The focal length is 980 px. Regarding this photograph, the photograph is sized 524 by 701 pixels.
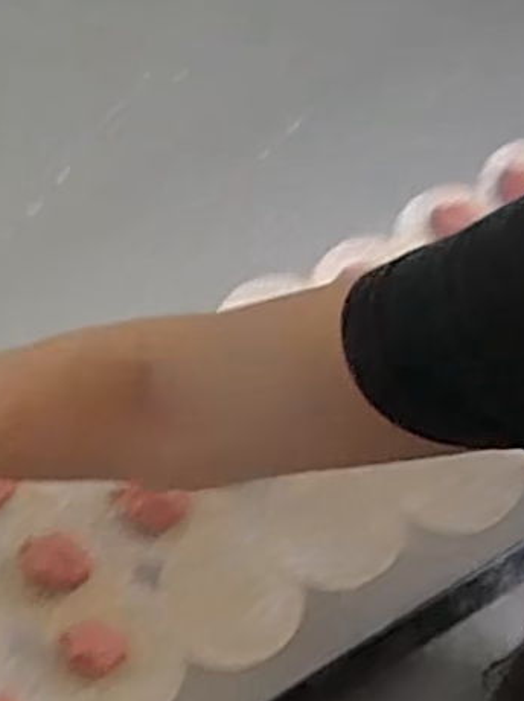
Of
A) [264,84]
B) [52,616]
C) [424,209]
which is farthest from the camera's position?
[264,84]

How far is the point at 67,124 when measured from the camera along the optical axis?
29.30 inches

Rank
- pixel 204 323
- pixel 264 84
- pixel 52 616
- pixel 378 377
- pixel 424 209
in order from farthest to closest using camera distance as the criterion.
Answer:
pixel 264 84 > pixel 424 209 > pixel 52 616 > pixel 204 323 > pixel 378 377

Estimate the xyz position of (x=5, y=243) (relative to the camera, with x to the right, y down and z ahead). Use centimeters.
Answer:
(-19.4, -8.1, 74.3)

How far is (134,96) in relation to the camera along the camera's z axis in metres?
0.750

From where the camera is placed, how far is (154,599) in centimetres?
58.2

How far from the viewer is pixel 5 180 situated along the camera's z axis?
73.8cm

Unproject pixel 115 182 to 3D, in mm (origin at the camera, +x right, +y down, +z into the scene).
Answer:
(-112, -127, 747)

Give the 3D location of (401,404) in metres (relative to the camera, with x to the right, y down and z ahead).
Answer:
(0.052, 0.020, 0.369)

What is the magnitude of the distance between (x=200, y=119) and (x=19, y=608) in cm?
38.1

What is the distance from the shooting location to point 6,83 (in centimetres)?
74.5

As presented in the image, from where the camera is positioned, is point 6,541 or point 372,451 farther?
point 6,541

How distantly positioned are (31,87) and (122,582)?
0.385 meters

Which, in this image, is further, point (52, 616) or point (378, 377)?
point (52, 616)

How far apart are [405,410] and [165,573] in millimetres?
270

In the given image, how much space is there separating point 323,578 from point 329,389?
0.249 metres

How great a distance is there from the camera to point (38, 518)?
597 millimetres

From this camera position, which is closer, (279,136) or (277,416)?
(277,416)

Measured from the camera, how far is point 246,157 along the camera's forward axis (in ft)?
2.478

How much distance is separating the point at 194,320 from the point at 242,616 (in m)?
0.245

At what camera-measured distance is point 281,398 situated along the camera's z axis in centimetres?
38.2

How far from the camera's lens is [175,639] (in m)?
0.572

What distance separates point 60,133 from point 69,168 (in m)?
0.027
